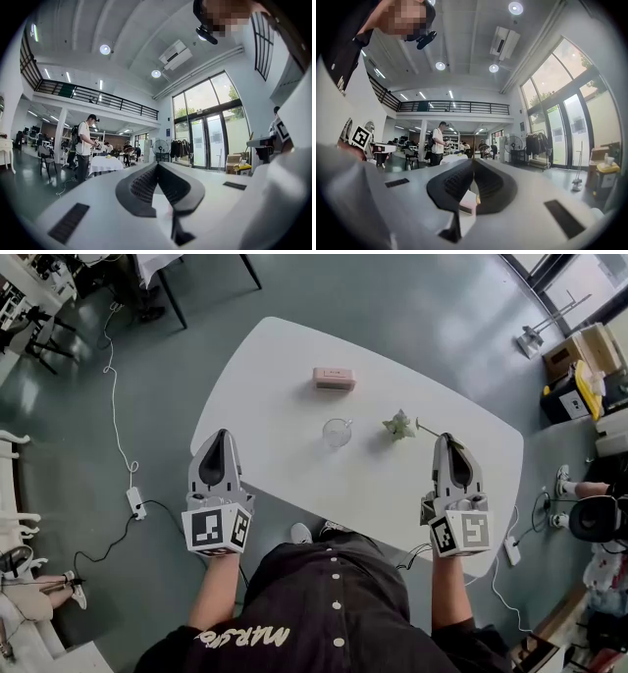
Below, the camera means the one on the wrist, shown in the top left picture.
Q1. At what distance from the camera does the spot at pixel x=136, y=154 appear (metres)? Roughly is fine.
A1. It's 5.9 metres away.

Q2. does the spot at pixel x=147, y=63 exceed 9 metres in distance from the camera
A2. no

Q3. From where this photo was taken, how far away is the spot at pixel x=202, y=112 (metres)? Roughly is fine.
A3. I'd say 3.2 metres.

